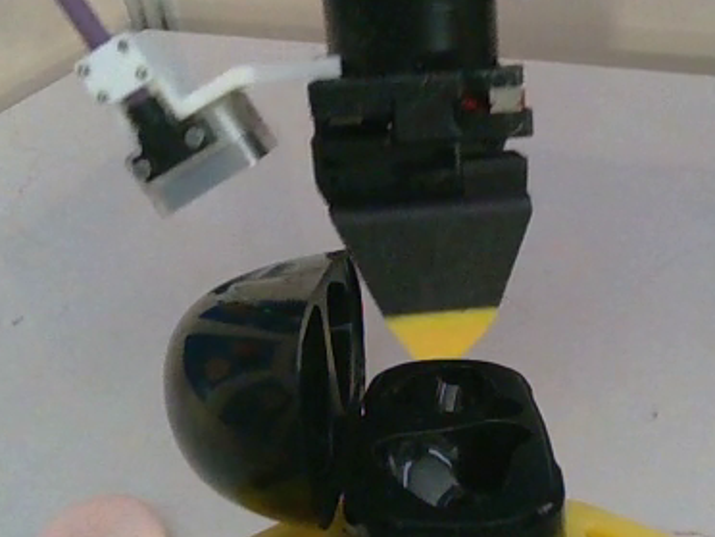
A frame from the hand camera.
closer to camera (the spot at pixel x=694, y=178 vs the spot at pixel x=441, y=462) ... The spot at pixel x=441, y=462
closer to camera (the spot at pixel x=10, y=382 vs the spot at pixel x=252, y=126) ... The spot at pixel x=252, y=126
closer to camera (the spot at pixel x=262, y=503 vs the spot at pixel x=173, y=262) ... The spot at pixel x=262, y=503
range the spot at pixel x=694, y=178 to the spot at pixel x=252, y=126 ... 0.329 m
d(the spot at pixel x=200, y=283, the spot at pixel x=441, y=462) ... 0.382 m
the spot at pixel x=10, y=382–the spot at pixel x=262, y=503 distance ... 0.371 m
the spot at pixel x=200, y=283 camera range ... 0.444 m
